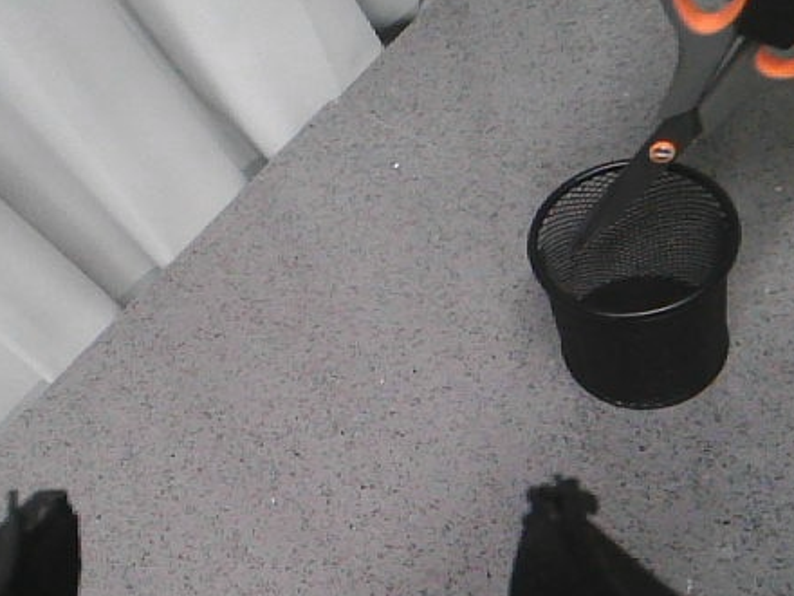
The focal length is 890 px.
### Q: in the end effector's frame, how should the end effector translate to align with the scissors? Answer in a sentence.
Depth aside, aligning with the scissors needs a move of 16.6 centimeters to the right and 3.7 centimeters up.

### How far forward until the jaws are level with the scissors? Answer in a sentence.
Along the gripper's pointing direction, the scissors lie ahead of the fingertips by 25.2 centimeters.

